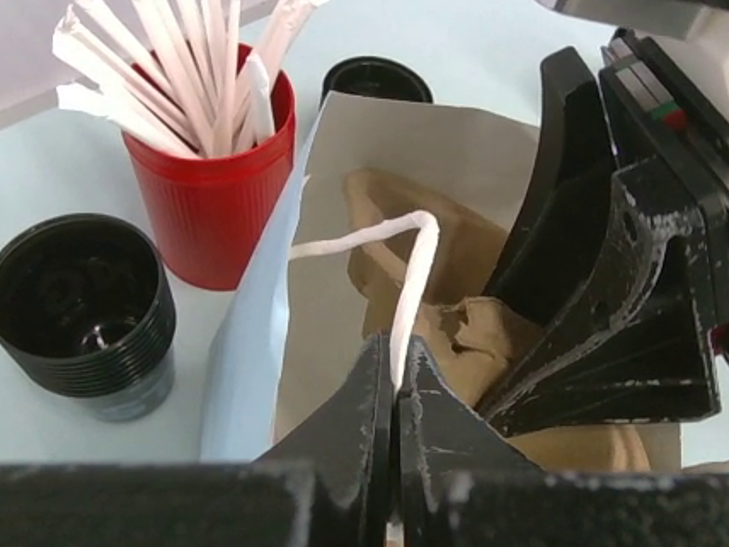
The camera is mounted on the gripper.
If the image were mirrored left-to-right, which side would the ribbed black cup at (77,300) be on relative to the red cup at (210,207), right or left?
right
If a scanner read the photo column by column starting from the right, which would it reach first: the red cup at (210,207) or the ribbed black cup at (77,300)?
the red cup
